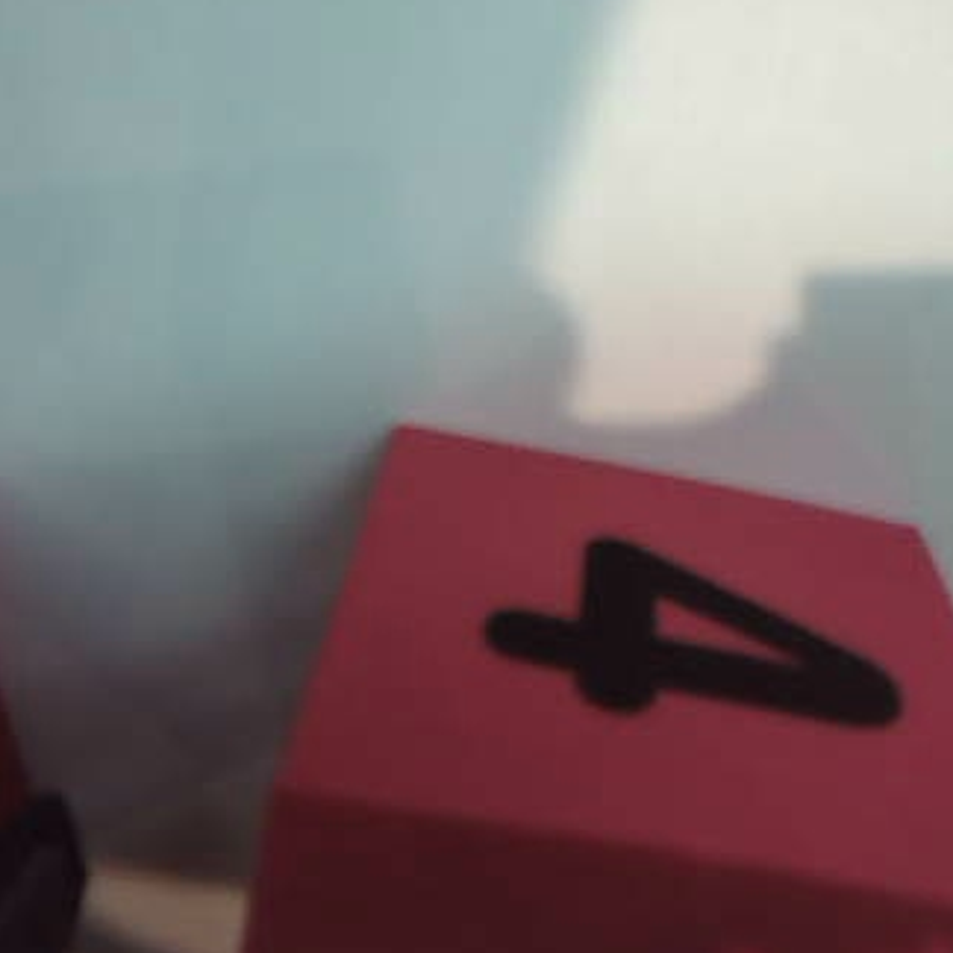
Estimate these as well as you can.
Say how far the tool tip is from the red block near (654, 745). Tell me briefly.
Straight-line range from the fingertips to the red block near (654, 745): 1.3 cm.
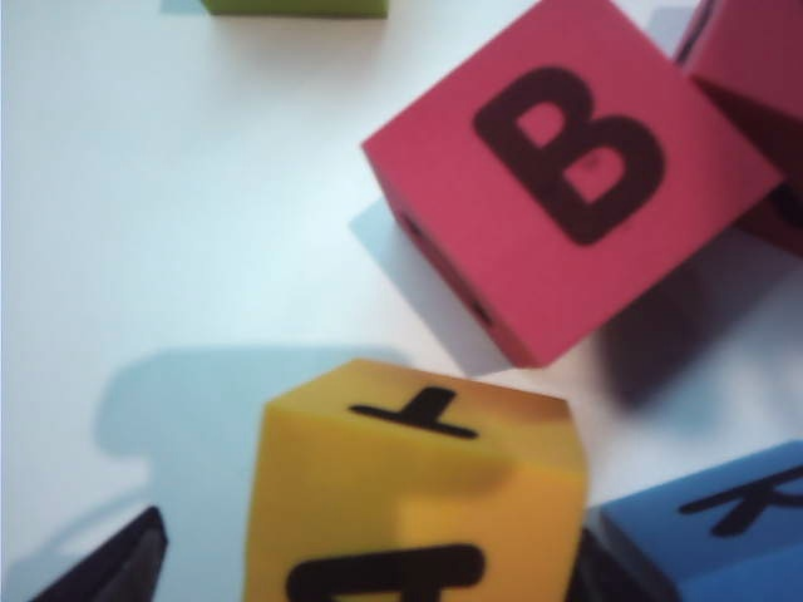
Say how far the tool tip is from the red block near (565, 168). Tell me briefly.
Straight-line range from the fingertips to the red block near (565, 168): 7.0 cm.
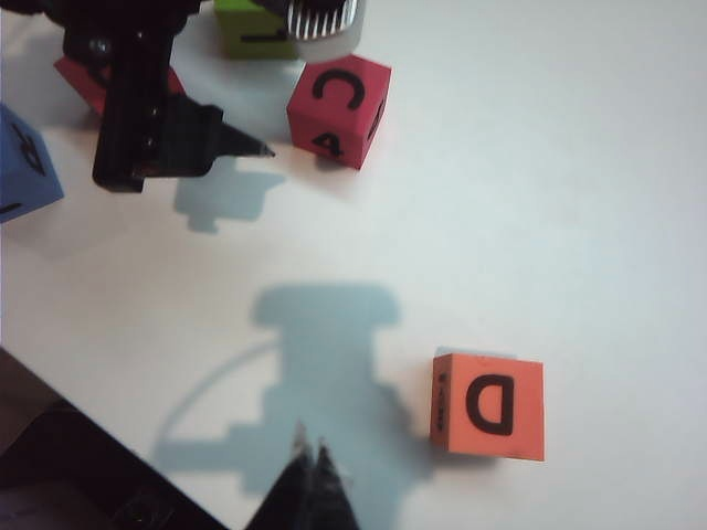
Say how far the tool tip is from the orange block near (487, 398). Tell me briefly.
Straight-line range from the fingertips to the orange block near (487, 398): 19.1 cm.
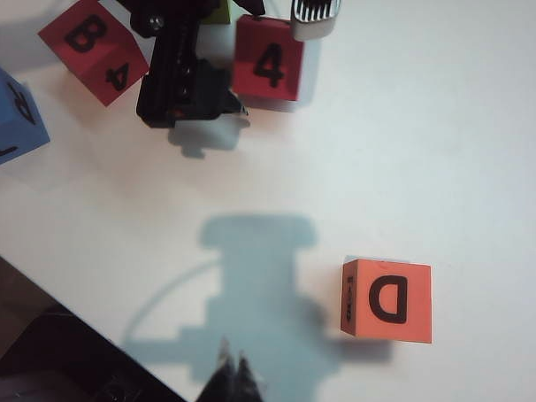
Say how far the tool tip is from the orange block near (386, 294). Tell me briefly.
Straight-line range from the fingertips to the orange block near (386, 294): 19.5 cm.
